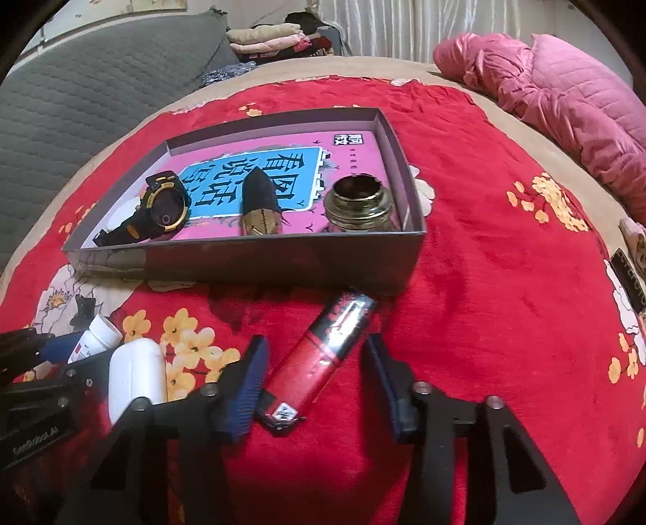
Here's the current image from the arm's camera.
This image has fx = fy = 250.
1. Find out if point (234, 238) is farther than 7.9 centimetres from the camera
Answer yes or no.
yes
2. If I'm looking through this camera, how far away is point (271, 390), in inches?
3.9 inches
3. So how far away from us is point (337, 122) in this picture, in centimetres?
25.5 centimetres
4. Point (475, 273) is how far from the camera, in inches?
5.1 inches
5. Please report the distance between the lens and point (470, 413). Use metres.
0.065 metres
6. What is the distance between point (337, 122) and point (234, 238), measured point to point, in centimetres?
22.8 centimetres
